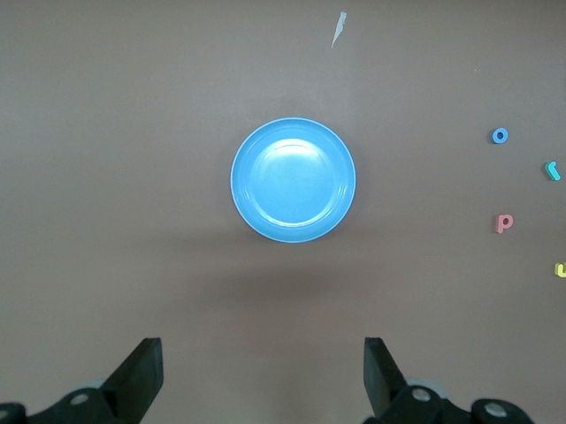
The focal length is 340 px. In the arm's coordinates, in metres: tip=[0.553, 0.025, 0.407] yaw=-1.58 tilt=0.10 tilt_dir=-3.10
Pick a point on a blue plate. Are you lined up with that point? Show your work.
Blue plate: at (292, 179)
Where the gripper would land: (278, 206)
Error right in the image: about 0.025 m
Error up in the image: about 0.043 m
Image right, in the arm's axes = (cos(yaw), sin(yaw)) = (cos(-1.58), sin(-1.58)) = (-0.009, -1.000)
Image up, in the arm's axes = (-sin(yaw), cos(yaw)) = (1.000, -0.009)
Move = error right * image right + error up * image up = 0.025 * (-0.009, -1.000) + 0.043 * (1.000, -0.009) = (0.043, -0.025) m
Target = tip + move = (0.553, 0.025) + (0.043, -0.025) = (0.596, 0.000) m
Distance to move = sqrt(0.043^2 + (-0.025)^2) = 0.050 m
Lined up (within 0.02 m)? 0.050 >= 0.02, so no
